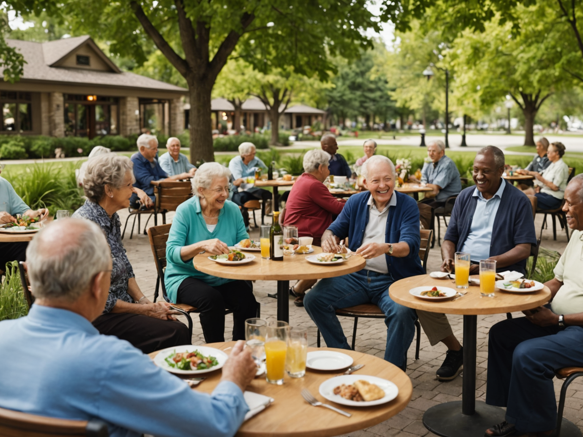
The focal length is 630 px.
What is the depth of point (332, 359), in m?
2.633
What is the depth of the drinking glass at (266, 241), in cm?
448.8
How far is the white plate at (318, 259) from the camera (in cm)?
439.5
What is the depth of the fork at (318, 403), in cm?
224.6
